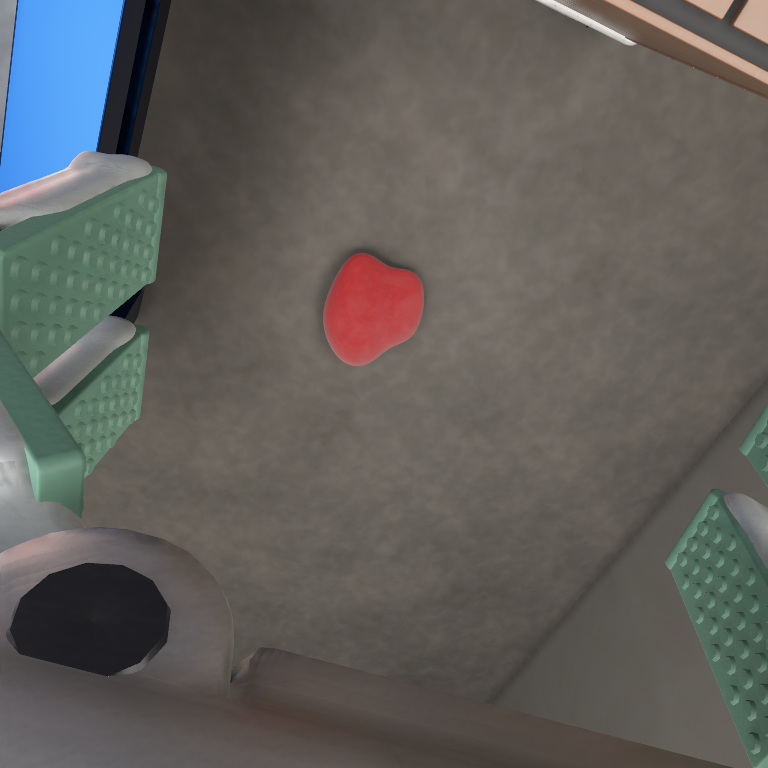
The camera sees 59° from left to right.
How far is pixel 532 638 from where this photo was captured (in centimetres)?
242.2

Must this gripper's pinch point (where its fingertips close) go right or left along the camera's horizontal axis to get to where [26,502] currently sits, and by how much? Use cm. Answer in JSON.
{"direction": "left", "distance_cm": 3.7}

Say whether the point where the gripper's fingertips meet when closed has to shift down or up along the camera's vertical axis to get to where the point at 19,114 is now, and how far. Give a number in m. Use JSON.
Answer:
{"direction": "up", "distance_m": 0.235}

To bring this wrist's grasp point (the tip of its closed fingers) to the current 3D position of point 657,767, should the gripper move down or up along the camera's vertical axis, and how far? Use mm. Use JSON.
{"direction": "down", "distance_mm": 24}

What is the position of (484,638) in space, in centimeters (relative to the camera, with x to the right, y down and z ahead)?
(35.4, 89.7, 241.3)

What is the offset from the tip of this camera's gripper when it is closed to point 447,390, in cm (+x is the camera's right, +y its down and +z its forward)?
(15.7, 1.7, 168.8)

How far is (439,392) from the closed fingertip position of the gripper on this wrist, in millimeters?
1696

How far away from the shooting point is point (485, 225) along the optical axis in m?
1.565

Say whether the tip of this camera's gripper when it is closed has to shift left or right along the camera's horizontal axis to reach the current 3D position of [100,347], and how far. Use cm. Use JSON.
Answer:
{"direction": "left", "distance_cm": 6.0}

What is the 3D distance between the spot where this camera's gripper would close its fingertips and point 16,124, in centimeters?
61.9

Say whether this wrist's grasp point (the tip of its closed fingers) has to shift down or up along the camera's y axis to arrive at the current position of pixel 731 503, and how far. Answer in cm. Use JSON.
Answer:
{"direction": "down", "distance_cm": 2.2}

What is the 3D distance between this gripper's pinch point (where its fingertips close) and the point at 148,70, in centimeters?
110.6

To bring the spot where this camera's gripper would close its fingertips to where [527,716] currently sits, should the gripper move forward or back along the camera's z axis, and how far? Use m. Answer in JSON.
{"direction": "back", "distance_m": 0.084}

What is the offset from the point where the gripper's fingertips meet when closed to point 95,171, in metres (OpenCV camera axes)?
(-0.054, -0.032, -0.028)

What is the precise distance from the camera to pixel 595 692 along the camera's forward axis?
208.4 centimetres

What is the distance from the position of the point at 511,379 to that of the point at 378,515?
1.964 feet

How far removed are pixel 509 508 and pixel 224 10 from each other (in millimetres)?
1492

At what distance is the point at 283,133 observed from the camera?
1.438 m

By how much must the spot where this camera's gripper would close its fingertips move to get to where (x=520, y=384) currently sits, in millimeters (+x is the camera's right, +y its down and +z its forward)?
(350, 1, 1685)

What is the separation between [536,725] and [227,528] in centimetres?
212.6
